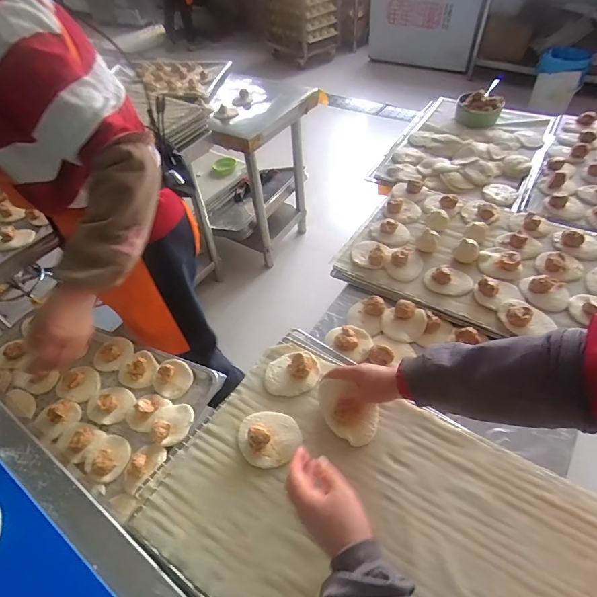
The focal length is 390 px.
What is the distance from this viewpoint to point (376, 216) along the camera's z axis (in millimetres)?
1047

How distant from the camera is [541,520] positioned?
1.748ft

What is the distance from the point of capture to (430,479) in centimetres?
57.5

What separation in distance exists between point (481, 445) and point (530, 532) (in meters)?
0.122

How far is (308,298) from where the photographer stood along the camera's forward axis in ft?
6.857

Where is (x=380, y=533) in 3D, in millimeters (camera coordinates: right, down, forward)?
(112, 323, 531)

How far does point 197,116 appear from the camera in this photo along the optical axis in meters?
1.426

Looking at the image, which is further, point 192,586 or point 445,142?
point 445,142

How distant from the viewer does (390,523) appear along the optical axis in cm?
53.7

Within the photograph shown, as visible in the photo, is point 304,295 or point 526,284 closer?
point 526,284

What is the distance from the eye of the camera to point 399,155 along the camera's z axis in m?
1.200

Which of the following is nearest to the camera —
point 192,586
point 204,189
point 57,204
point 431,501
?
point 192,586

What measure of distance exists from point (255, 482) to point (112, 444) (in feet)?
1.250

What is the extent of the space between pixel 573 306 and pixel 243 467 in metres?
0.697

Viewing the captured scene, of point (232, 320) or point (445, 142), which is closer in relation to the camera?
point (445, 142)

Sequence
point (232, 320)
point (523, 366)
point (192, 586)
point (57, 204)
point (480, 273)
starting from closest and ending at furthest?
point (523, 366)
point (192, 586)
point (57, 204)
point (480, 273)
point (232, 320)

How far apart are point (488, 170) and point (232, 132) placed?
38.87 inches

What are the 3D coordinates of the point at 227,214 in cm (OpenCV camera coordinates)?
(-40.4, -48.1, 219.6)

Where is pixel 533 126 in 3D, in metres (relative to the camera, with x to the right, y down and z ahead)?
(0.740, -0.541, 1.214)

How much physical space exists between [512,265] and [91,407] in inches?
38.78

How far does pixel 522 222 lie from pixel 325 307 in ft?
4.167

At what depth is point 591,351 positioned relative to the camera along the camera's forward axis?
38.7cm

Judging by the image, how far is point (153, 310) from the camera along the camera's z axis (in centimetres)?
100.2
